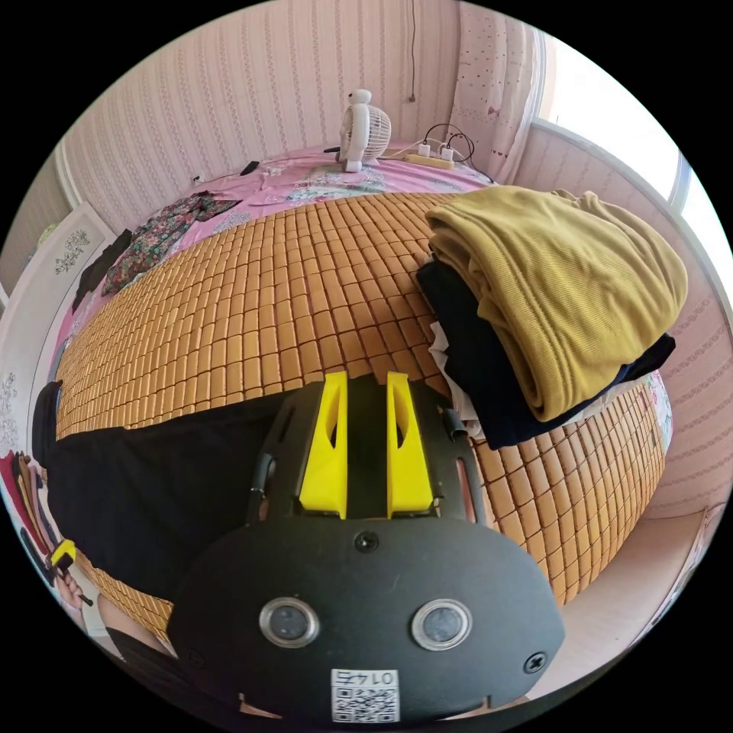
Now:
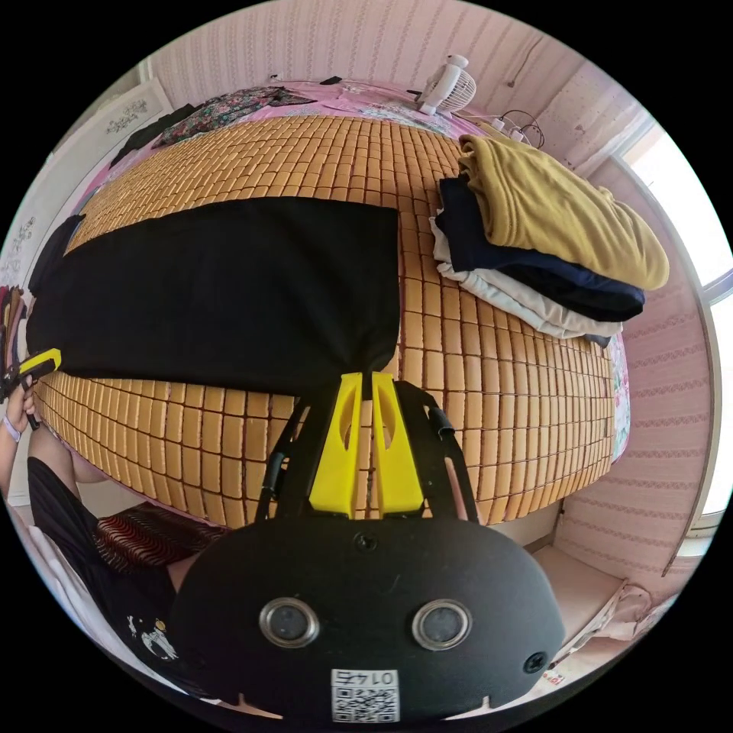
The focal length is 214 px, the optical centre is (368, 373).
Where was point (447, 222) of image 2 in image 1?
[465, 377]
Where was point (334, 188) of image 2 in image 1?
[300, 346]
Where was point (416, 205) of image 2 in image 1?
[404, 329]
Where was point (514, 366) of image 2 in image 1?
[566, 479]
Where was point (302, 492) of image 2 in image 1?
on the gripper
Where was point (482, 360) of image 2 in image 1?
[535, 498]
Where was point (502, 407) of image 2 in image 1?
[562, 526]
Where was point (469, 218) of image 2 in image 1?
[496, 370]
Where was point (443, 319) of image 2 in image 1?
[489, 484]
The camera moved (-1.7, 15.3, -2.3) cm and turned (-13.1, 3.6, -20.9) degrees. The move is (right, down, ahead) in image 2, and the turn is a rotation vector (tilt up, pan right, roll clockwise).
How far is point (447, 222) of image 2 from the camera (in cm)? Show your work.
In image 1: (465, 377)
Lens distortion: too large to triangulate
Depth by eye ≈ 18.7 cm
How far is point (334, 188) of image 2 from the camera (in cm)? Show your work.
In image 1: (300, 346)
Lens distortion: too large to triangulate
Depth by eye ≈ 23.5 cm
